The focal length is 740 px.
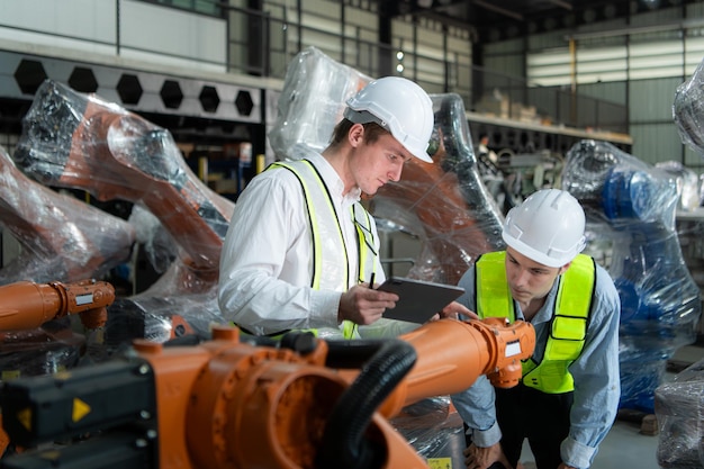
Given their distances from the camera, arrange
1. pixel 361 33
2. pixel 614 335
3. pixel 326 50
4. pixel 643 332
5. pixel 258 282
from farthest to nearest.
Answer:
pixel 361 33 → pixel 326 50 → pixel 643 332 → pixel 614 335 → pixel 258 282

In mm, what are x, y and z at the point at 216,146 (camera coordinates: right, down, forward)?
(-2345, -1518, 12750)

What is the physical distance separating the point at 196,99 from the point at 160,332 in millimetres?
5313

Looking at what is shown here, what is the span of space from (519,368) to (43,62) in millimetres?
7177

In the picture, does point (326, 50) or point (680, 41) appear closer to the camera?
point (326, 50)

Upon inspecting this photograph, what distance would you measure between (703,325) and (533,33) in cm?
2008

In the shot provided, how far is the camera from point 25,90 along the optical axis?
24.9 ft

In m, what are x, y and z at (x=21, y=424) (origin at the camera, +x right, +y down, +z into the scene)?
(-0.44, 0.26, 0.99)

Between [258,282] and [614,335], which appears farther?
[614,335]

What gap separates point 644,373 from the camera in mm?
4988

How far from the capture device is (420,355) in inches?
61.3

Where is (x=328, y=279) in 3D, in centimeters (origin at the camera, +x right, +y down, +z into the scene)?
(-7, 14, 225)

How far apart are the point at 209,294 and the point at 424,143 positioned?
118 inches

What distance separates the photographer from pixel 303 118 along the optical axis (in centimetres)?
414

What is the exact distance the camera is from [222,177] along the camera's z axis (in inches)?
440

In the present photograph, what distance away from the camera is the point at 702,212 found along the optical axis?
6105 millimetres

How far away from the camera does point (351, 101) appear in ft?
7.91

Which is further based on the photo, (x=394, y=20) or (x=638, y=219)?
(x=394, y=20)

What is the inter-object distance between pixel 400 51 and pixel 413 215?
403 inches

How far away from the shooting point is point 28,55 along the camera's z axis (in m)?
7.58

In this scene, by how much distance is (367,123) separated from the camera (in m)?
2.32

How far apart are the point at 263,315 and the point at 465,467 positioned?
1142 mm

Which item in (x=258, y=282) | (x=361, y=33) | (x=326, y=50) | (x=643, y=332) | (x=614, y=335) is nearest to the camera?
(x=258, y=282)
